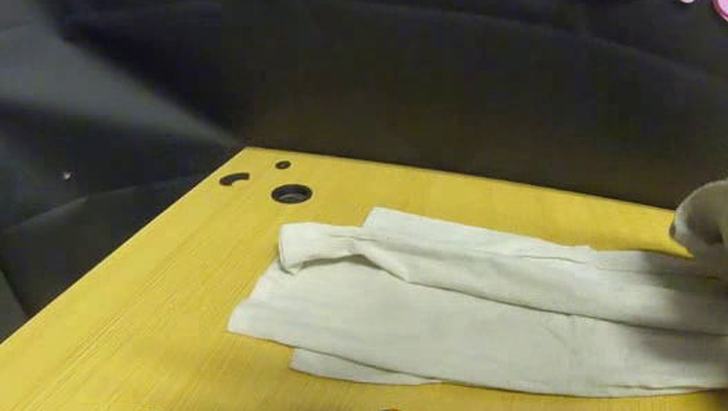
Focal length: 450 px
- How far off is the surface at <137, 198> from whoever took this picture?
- About 695 mm
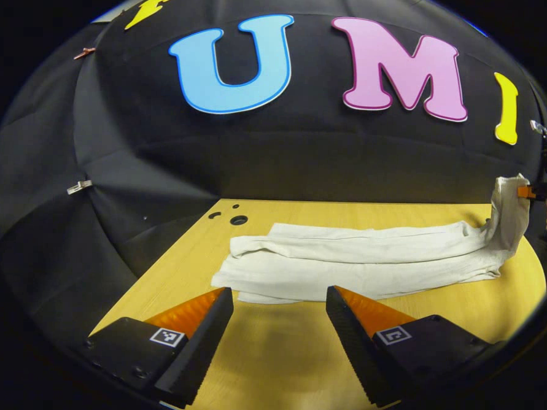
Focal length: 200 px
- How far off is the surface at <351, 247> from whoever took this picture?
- About 402 mm
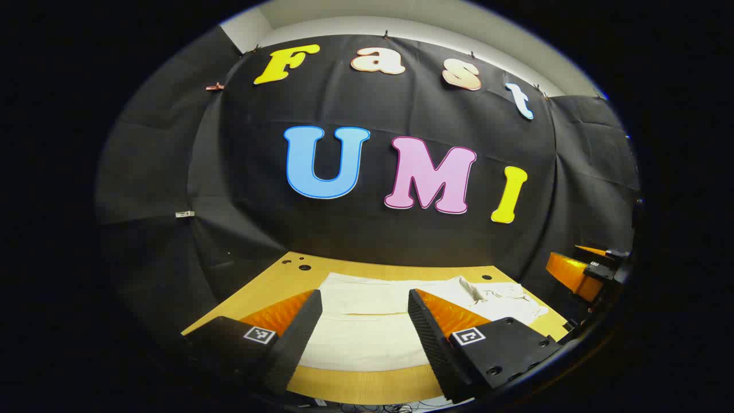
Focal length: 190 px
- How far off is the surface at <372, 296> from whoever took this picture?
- About 571 mm
